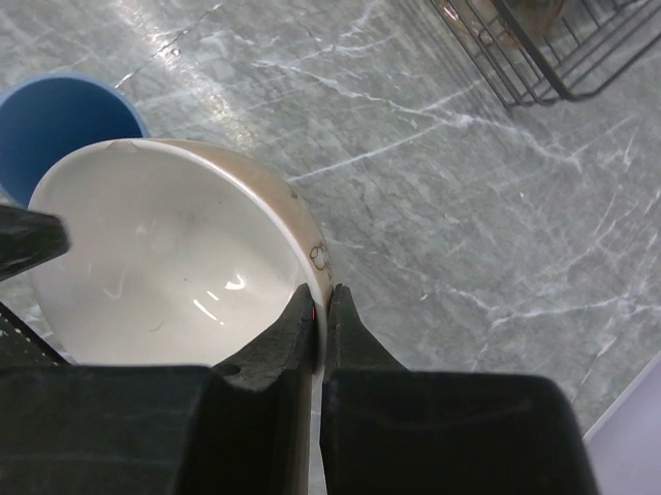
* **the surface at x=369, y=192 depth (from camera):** 15.8 in
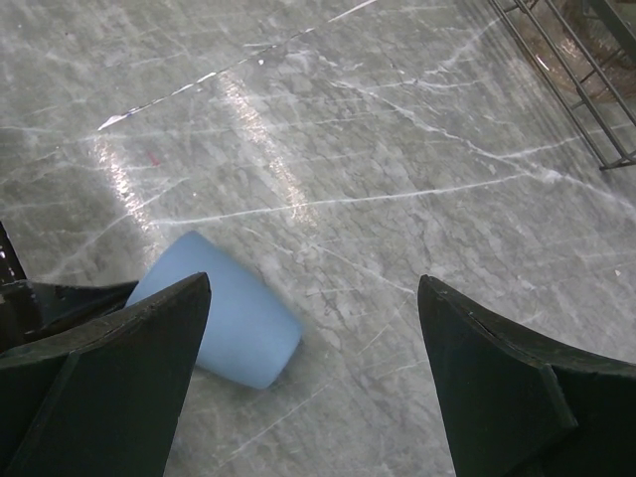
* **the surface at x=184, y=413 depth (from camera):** 11.7 in
